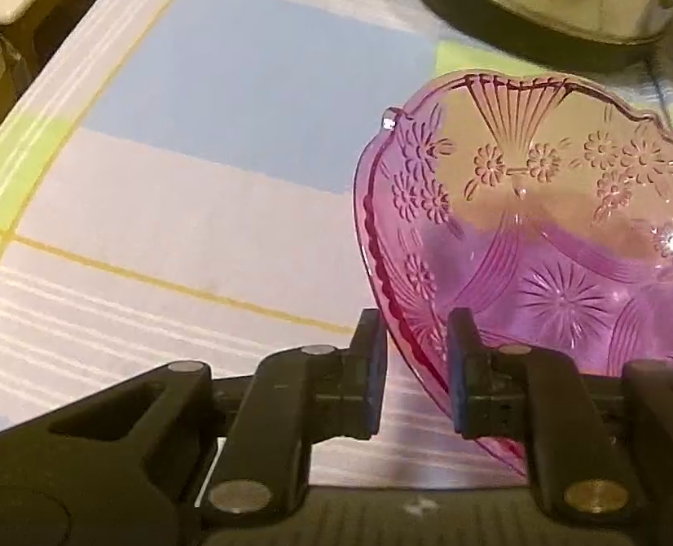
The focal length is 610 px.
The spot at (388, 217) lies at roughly 7.5 inches from the camera.
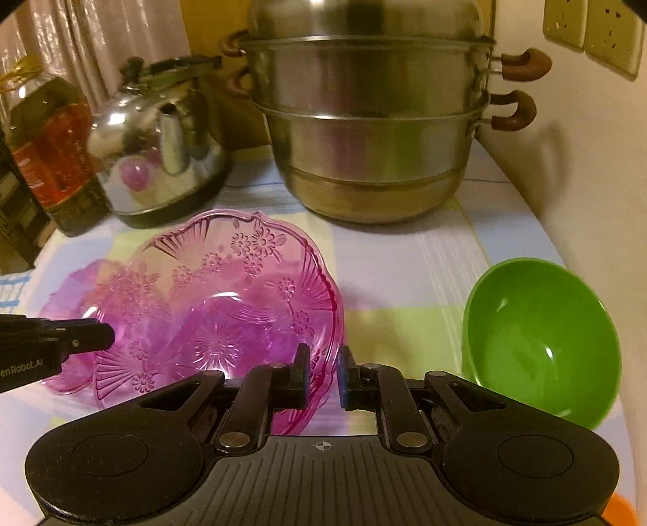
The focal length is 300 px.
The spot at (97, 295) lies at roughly 12.5 inches from the camera.
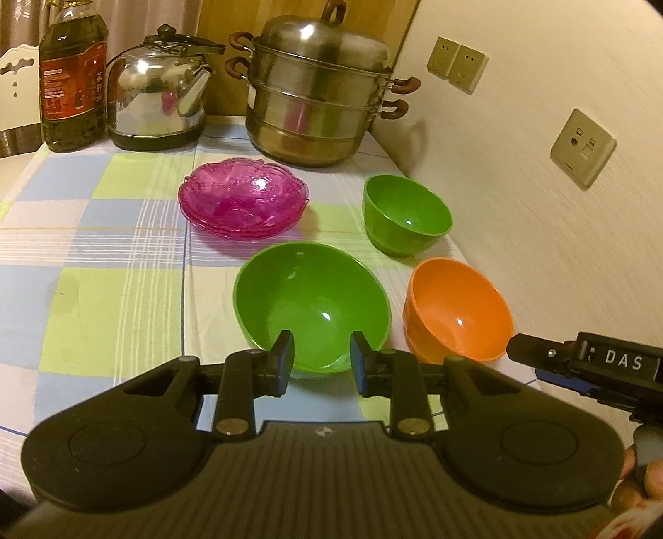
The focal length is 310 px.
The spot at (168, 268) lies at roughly 14.2 inches from the camera.
